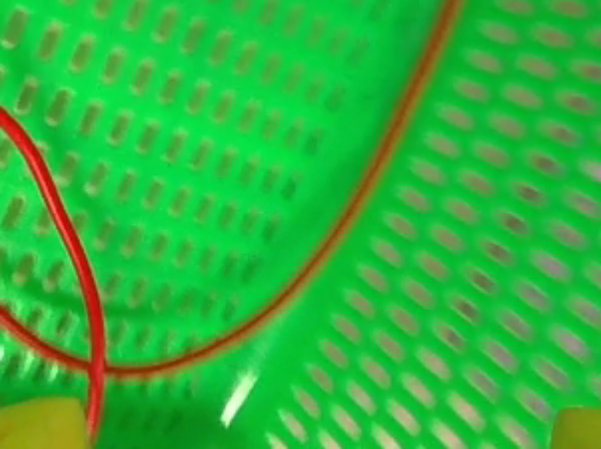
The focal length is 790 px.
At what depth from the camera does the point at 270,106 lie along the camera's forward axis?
6.93 inches

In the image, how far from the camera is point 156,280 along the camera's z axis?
182mm

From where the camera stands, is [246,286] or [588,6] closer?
[588,6]

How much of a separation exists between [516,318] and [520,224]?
0.066 ft

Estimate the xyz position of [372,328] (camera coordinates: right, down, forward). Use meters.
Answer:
(0.017, 0.025, 0.191)

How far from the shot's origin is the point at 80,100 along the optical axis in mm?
156

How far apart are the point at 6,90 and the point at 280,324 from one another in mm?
90

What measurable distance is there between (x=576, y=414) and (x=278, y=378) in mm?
122

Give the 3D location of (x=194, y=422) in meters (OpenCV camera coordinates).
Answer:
(-0.027, 0.050, 0.207)

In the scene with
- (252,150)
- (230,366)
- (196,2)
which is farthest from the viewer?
(230,366)

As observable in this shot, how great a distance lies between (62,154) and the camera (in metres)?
0.16

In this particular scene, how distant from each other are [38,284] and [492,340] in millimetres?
97

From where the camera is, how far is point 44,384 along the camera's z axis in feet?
0.59

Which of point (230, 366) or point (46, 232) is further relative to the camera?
point (230, 366)

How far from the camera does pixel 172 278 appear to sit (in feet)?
0.60

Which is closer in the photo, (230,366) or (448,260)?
(448,260)

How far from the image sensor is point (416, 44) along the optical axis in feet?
0.61

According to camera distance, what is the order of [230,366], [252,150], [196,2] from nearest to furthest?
[196,2], [252,150], [230,366]

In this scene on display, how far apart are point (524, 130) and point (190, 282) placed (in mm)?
84

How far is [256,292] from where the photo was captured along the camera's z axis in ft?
0.65

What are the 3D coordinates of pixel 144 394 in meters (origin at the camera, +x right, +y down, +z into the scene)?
(-0.038, 0.041, 0.196)

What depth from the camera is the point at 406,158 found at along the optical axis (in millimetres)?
190

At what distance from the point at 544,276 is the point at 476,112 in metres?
0.04
